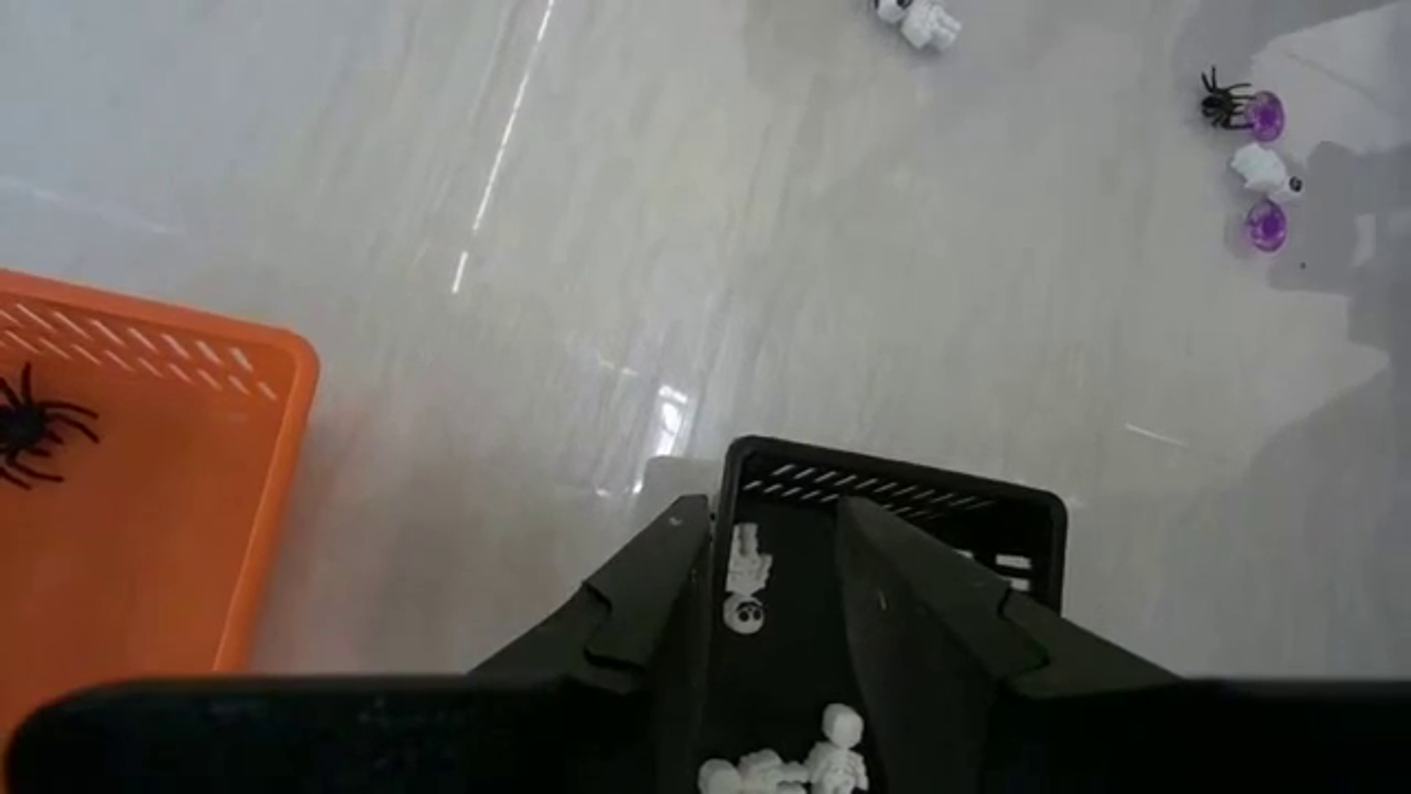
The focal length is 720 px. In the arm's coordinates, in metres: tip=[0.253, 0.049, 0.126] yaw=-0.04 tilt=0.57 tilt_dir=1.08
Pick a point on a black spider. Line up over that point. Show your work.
Black spider: pixel (31, 415)
Where the gripper would land: (635, 524)
Gap right in the image ≈ -0.163 m
Gap up in the image ≈ 0.028 m
Image right, in the arm's axes = (cos(yaw), sin(yaw)) = (cos(-0.04), sin(-0.04)) = (0.999, -0.040)
Image up, in the arm's axes = (-sin(yaw), cos(yaw)) = (0.040, 0.999)
Move = gap right × image right + gap up × image up = -0.163 × (0.999, -0.040) + 0.028 × (0.040, 0.999) = (-0.162, 0.034) m
Target = tip + move = (0.253, 0.049) + (-0.162, 0.034) = (0.091, 0.083) m
Length of the move = √((-0.162)² + 0.034²) = 0.166 m
Lined up to begin with (within 0.02 m)? 0.166 ≥ 0.02, so no
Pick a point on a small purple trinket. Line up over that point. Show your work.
Small purple trinket: pixel (1266, 223)
Where the gripper would land: (635, 524)
Gap right in the image ≈ 0.300 m
Gap up in the image ≈ 0.139 m
Image right, in the arm's axes = (cos(yaw), sin(yaw)) = (cos(-0.04), sin(-0.04)) = (0.999, -0.040)
Image up, in the arm's axes = (-sin(yaw), cos(yaw)) = (0.040, 0.999)
Move = gap right × image right + gap up × image up = 0.300 × (0.999, -0.040) + 0.139 × (0.040, 0.999) = (0.305, 0.127) m
Target = tip + move = (0.253, 0.049) + (0.305, 0.127) = (0.558, 0.176) m
Length of the move = √(0.305² + 0.127²) = 0.330 m
Lined up to begin with (within 0.02 m)? 0.330 ≥ 0.02, so no
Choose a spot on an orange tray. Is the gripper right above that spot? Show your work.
Orange tray: pixel (139, 541)
Where the gripper would land: (635, 524)
Gap right in the image ≈ -0.138 m
Gap up in the image ≈ -0.005 m
Image right, in the arm's axes = (cos(yaw), sin(yaw)) = (cos(-0.04), sin(-0.04)) = (0.999, -0.040)
Image up, in the arm's axes = (-sin(yaw), cos(yaw)) = (0.040, 0.999)
Move = gap right × image right + gap up × image up = -0.138 × (0.999, -0.040) + (-0.005) × (0.040, 0.999) = (-0.138, 0.001) m
Target = tip + move = (0.253, 0.049) + (-0.138, 0.001) = (0.115, 0.050) m
Length of the move = √((-0.138)² + 0.001²) = 0.138 m
Lined up (within 0.02 m)? 0.138 ≥ 0.02, so no
